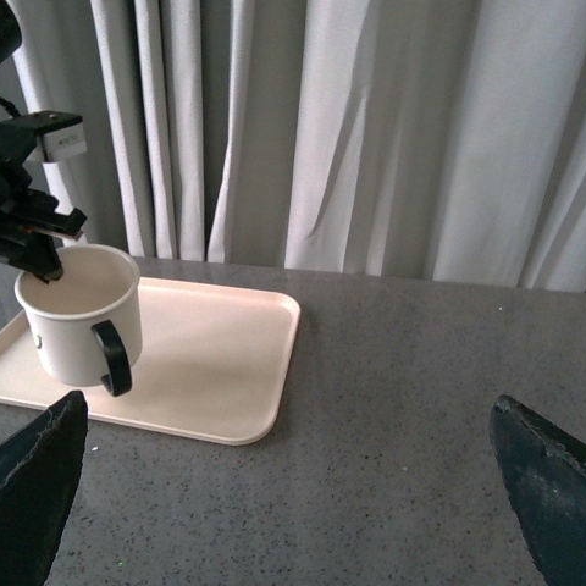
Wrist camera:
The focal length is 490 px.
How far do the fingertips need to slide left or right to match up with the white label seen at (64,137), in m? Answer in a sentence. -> Measured left/right from the fingertips, the white label seen at (64,137) sits 0.145m left.
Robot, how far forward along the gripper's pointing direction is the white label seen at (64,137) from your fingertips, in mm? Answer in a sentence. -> Only counting the approach direction, the white label seen at (64,137) is forward of the fingertip plane by 289mm.
